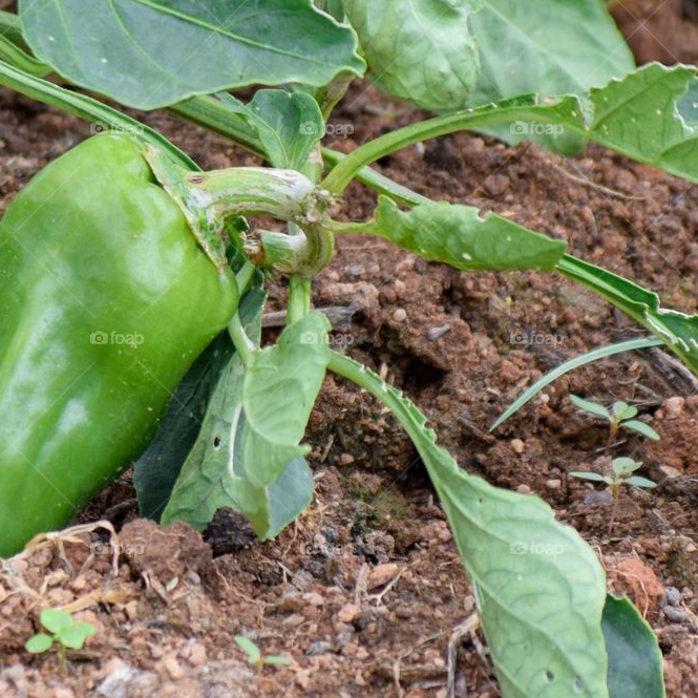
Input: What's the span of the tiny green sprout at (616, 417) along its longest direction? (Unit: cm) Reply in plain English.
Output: It measures roughly 2.5 cm.
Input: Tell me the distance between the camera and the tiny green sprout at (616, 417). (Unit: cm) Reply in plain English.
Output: It's roughly 53.4 cm from the lens.
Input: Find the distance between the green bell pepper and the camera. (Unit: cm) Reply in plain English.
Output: 48.6 cm.
